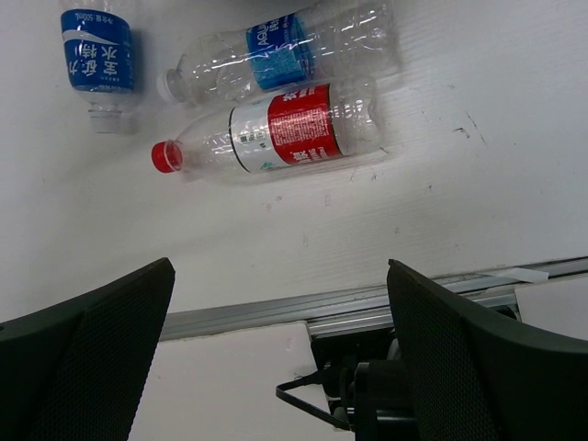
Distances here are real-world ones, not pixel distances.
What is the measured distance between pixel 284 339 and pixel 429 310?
31.3 cm

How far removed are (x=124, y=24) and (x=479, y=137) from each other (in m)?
0.36

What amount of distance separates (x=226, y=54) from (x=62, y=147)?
0.916ft

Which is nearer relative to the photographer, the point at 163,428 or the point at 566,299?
the point at 566,299

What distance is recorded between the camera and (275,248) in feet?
1.26

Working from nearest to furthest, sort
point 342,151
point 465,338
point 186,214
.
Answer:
point 465,338 < point 342,151 < point 186,214

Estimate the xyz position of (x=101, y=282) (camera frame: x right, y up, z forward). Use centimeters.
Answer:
(-25.1, -7.4, 46.5)

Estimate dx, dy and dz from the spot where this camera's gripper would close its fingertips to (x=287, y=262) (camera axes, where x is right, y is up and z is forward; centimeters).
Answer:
(-0.1, -2.2, 23.2)

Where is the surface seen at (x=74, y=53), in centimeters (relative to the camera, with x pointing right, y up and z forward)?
(-21.5, 16.9, 34.9)

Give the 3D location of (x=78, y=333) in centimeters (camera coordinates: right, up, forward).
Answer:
(-5.2, -2.6, 8.6)

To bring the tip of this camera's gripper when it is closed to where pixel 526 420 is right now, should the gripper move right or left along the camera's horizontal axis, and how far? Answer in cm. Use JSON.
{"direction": "right", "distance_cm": 4.7}

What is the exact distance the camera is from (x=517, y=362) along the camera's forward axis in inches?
2.42

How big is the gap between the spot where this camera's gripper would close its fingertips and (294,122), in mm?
172

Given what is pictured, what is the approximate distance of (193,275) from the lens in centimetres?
41.9

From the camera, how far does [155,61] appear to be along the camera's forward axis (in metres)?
0.39

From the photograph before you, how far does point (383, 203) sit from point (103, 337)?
0.939ft

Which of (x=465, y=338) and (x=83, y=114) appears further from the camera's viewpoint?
(x=83, y=114)

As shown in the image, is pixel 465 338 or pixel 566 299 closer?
pixel 465 338

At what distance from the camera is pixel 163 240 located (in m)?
0.42

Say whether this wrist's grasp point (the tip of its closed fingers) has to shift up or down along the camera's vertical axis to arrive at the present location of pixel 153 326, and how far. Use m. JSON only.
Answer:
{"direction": "down", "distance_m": 0.020}

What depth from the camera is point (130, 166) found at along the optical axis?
0.42 metres

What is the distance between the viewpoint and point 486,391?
0.07 m

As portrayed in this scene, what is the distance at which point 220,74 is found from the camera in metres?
0.32

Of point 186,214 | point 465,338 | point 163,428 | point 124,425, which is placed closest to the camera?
point 465,338

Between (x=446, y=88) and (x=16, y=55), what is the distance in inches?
20.04

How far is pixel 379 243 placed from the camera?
0.35 m

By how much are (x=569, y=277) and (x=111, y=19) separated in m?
0.49
